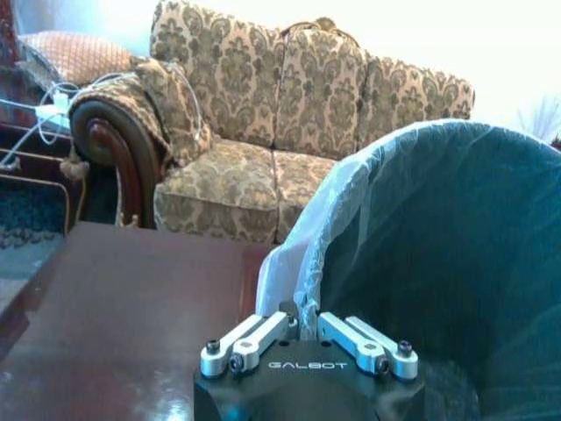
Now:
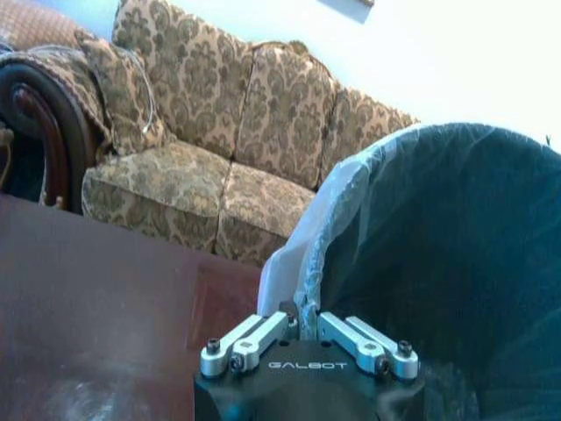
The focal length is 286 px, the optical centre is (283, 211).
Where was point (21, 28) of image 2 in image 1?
[74, 63]
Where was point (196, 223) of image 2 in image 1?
[260, 217]
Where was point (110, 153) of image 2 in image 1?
[172, 166]
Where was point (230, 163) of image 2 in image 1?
[271, 152]
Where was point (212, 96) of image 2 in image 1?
[249, 89]
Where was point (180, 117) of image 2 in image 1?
[221, 116]
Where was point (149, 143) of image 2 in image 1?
[201, 148]
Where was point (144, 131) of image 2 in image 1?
[196, 138]
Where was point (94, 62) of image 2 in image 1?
[149, 83]
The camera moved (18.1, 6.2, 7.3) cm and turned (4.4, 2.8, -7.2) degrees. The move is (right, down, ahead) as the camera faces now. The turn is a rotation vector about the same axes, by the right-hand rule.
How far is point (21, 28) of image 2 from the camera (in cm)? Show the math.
In image 1: (74, 63)
Lens distortion: small, but non-square pixels can throw off triangulation
Depth ≈ 129.6 cm
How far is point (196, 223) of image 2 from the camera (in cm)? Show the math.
In image 1: (260, 217)
Lens distortion: small
With the camera's turn undone = (260, 217) rotated by (-4.4, -2.8, 7.2) degrees = (244, 235)
Parallax in x = 244 − 196 = 48 px
Pixels from centre = 244 − 283 = -39 px
Depth = (focal length × move right − pixels from centre × move ahead) / parallax = (286 × 18.1 − (-39) × 7.3) / 48 = (5176.6 − (-284.7)) / 48 = 5461.3 / 48 = 113.8 cm
